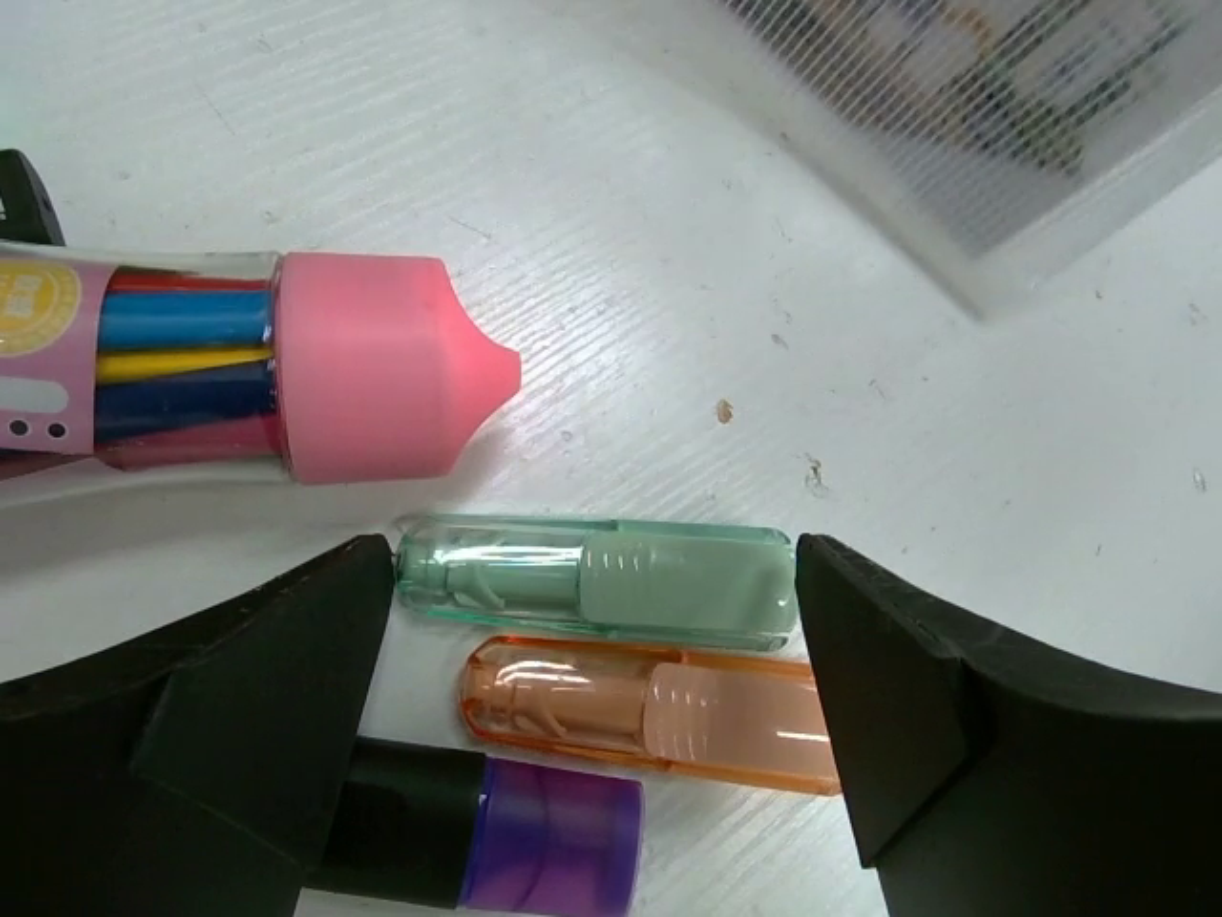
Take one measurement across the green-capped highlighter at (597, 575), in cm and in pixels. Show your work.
Actual size ≈ 2.3 cm
Edges: (595, 635), (600, 520)
Apparent size = √((600 − 595)² + (635 − 520)²) = 115 px
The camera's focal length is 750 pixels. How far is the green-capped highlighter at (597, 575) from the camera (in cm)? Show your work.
Depth = focal length × actual size ÷ apparent size = 750 × 2.3 ÷ 115 = 15.0 cm
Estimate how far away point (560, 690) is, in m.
0.148
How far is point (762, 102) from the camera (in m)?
0.197
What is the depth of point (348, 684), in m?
0.128
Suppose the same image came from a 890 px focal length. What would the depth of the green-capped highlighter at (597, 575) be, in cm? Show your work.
Depth = focal length × actual size ÷ apparent size = 890 × 2.3 ÷ 115 = 17.8 cm
